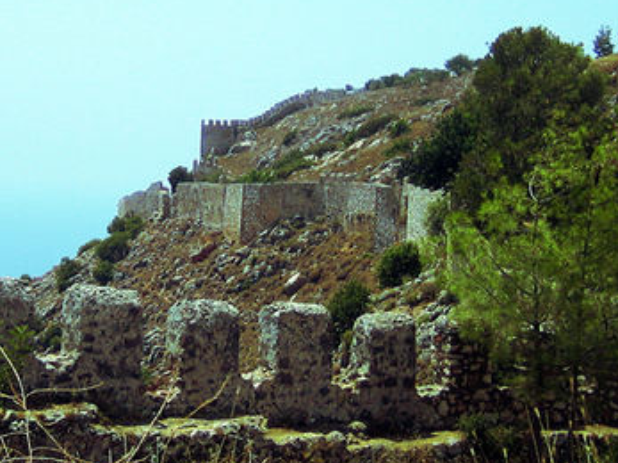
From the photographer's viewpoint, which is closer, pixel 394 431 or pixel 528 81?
pixel 394 431

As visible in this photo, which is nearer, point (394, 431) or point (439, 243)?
point (394, 431)

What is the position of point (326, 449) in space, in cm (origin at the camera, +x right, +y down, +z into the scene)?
(18, 232, 1336)

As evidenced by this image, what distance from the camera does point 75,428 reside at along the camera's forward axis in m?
12.5

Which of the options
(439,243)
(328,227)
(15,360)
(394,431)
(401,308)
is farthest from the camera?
(328,227)

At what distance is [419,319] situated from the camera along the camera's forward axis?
93.5 ft

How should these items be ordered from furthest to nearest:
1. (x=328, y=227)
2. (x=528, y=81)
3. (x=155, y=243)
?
(x=155, y=243)
(x=328, y=227)
(x=528, y=81)

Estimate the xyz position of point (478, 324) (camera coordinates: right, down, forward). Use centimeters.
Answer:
(195, 108, 1452)

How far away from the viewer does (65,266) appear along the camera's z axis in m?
71.1

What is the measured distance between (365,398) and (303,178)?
49378 mm

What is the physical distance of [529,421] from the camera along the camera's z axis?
532 inches

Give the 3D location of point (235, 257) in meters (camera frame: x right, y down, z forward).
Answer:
(-2.96, 1.04, 50.22)

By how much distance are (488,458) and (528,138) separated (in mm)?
26620

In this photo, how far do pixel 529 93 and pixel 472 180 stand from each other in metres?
5.06

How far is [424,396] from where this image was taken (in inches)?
572

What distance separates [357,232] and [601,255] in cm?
3475

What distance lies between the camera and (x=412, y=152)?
5204cm

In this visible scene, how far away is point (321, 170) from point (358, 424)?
55305 mm

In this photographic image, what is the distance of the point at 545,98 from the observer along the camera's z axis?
4013 centimetres

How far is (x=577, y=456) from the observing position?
1299 cm

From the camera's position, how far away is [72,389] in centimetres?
1286

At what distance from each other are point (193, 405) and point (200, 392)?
15cm
